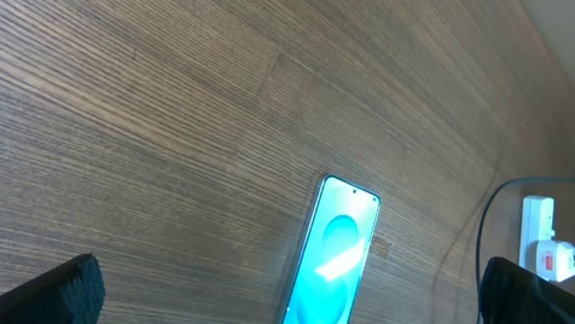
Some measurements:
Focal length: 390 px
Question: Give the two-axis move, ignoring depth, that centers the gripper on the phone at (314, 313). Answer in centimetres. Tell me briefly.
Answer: Adjust 1.4 centimetres right and 18.0 centimetres down.

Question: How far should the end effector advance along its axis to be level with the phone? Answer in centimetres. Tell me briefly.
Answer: Roughly 13.8 centimetres.

